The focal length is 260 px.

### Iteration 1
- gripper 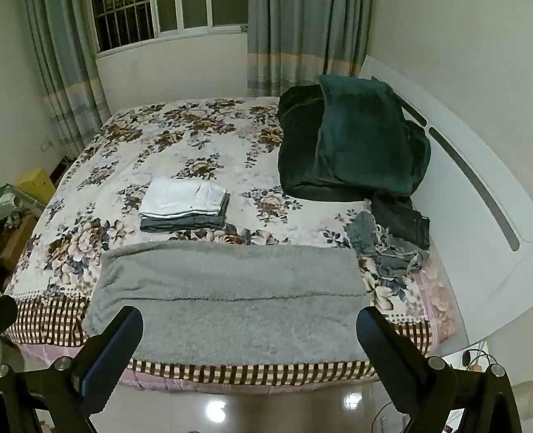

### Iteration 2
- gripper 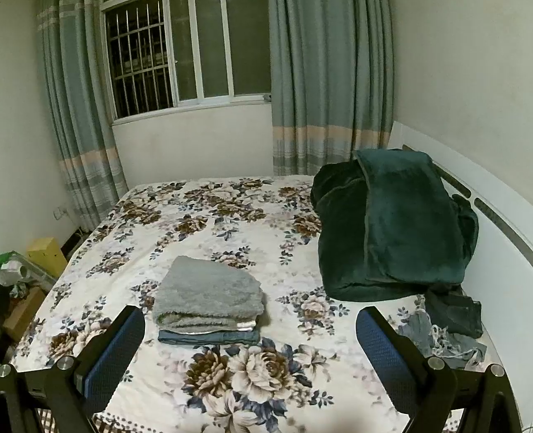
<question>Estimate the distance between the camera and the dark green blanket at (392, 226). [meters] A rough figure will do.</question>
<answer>approximately 0.80 metres</answer>
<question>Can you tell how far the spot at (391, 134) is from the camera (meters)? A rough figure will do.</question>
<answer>approximately 1.63 metres</answer>
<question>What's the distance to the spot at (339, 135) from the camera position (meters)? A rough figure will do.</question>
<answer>approximately 1.72 metres</answer>
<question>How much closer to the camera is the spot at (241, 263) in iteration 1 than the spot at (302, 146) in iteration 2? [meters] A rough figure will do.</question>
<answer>0.98 metres</answer>
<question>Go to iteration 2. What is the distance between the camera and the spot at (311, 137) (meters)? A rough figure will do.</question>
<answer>approximately 1.75 metres</answer>
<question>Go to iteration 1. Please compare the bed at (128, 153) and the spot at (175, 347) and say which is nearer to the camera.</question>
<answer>the spot at (175, 347)</answer>
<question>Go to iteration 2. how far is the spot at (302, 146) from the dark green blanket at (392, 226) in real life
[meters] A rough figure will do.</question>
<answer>approximately 1.12 metres</answer>
